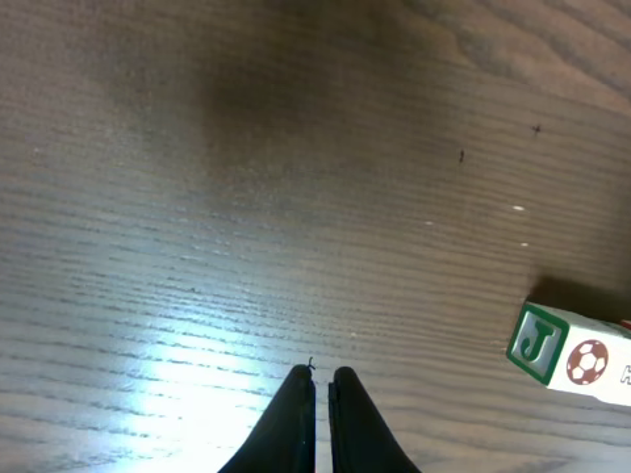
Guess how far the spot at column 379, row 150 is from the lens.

17.4cm.

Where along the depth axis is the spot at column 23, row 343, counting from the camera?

16.1cm.

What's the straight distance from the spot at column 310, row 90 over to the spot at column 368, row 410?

12.6cm.

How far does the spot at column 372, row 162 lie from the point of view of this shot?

17.4cm.

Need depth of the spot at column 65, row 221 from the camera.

15.6cm.

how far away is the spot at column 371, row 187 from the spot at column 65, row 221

11.7cm.

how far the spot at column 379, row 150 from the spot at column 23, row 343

15.6cm.

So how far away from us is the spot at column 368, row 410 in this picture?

7.2cm.

